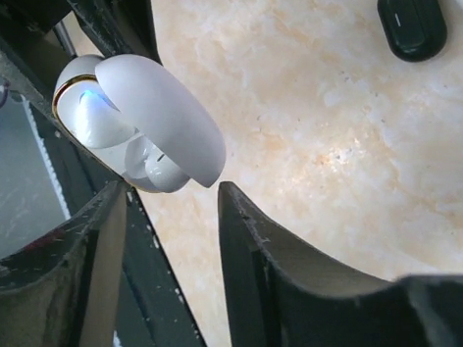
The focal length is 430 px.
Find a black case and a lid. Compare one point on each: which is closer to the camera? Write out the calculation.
Black case: pixel (413, 22), depth ≈ 31.2 cm
Lid: pixel (144, 90), depth ≈ 11.4 cm
Compare the depths: 11.4 < 31.2
Closer: lid
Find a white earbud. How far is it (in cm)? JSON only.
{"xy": [167, 177], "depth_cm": 12.9}
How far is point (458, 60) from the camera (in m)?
0.314
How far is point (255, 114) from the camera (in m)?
0.413
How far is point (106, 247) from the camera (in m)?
0.101
